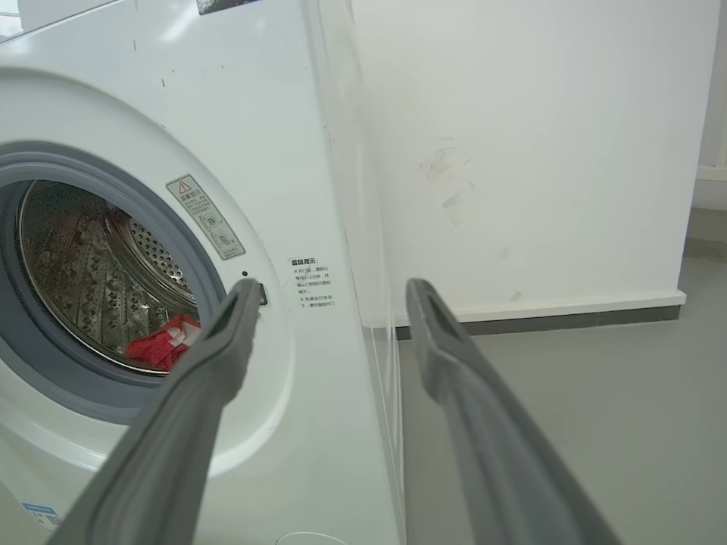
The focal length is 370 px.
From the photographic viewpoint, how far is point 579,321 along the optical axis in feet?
3.277

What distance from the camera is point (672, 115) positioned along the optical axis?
2.580ft

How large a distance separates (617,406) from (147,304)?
3.146ft

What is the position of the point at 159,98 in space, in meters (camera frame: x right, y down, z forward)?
(-0.151, -0.129, 0.260)

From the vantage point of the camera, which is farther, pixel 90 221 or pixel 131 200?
pixel 90 221

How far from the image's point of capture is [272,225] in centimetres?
29.7

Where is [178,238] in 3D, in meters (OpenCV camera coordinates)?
(-0.170, -0.032, 0.328)

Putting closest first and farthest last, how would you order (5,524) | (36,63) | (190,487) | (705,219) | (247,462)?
(190,487) → (36,63) → (247,462) → (5,524) → (705,219)

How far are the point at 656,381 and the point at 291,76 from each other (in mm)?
932

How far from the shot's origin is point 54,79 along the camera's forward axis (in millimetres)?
267

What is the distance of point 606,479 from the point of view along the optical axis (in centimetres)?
64.0

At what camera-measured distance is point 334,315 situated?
33.0cm

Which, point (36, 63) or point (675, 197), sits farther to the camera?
point (675, 197)

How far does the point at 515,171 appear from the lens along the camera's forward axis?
2.814 feet

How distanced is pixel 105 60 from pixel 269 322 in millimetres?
251

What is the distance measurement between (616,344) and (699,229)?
63.4 cm

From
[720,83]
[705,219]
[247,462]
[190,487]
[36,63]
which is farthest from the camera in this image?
[705,219]

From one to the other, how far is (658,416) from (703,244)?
763 mm

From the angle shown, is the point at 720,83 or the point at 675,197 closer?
the point at 675,197

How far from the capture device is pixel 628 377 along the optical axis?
83.4cm

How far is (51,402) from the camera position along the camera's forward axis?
17.73 inches

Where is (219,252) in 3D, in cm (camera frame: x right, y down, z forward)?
(-13.2, -1.9, 33.4)

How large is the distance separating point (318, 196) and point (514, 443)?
9.53 inches
